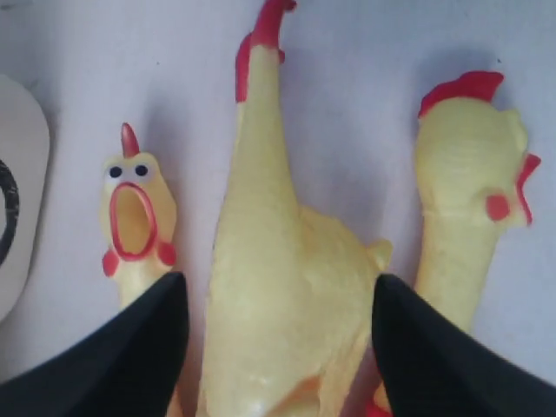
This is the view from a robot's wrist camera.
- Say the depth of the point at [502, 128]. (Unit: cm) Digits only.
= 18.9
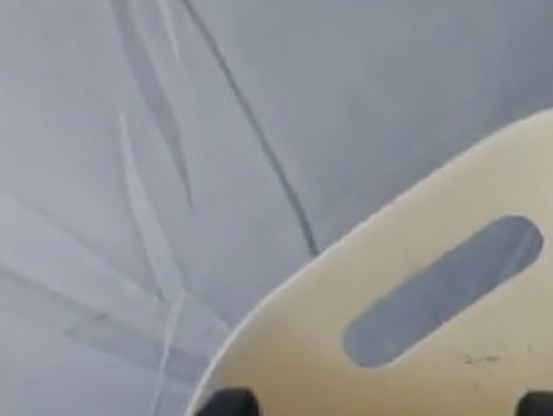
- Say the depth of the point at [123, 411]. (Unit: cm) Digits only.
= 49.6
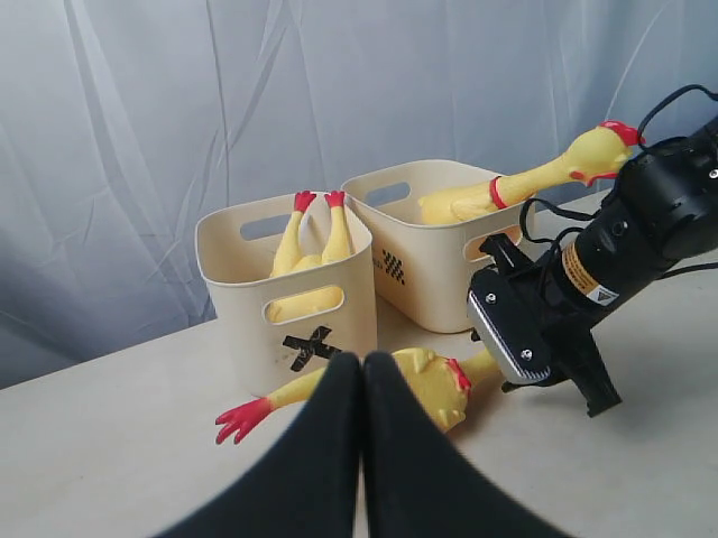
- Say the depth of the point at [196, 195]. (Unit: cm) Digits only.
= 83.0
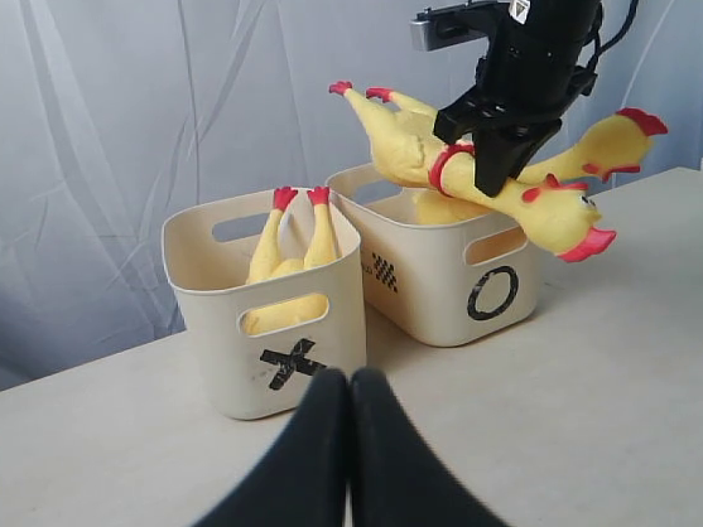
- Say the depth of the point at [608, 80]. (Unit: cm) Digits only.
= 103.8
